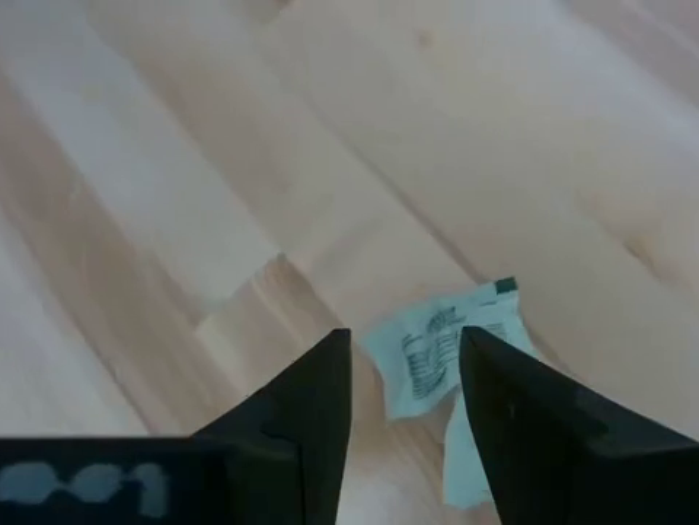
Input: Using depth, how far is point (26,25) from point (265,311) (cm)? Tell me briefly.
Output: The distance of point (26,25) from point (265,311) is about 18.5 cm.
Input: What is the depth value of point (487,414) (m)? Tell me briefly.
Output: Relative to the camera, point (487,414) sits at a depth of 0.087 m.
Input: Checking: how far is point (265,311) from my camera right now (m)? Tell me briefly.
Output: The distance from the camera to point (265,311) is 0.172 m.
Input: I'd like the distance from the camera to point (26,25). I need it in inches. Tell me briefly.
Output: The camera sees point (26,25) at a depth of 8.9 in.
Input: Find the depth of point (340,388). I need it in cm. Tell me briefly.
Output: The distance from the camera to point (340,388) is 8.2 cm.
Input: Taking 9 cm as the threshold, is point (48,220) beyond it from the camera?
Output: Yes.
